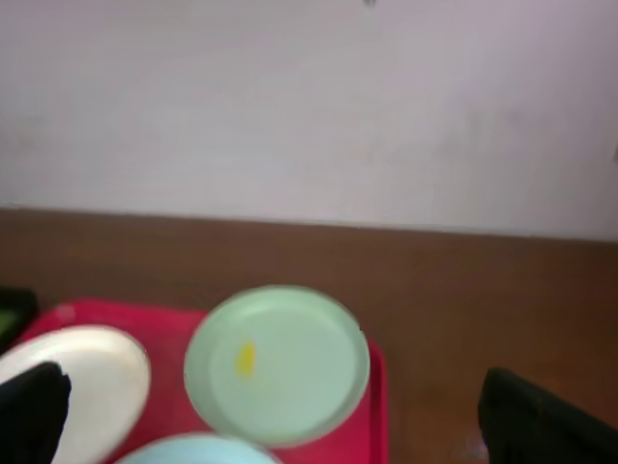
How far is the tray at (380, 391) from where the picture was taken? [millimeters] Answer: 417mm
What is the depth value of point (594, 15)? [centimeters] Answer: 52.2cm
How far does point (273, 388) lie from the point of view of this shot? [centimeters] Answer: 42.7cm
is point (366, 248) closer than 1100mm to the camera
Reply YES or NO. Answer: YES
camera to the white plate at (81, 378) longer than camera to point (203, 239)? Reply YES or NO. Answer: NO
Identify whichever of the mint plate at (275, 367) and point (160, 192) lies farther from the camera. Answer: point (160, 192)
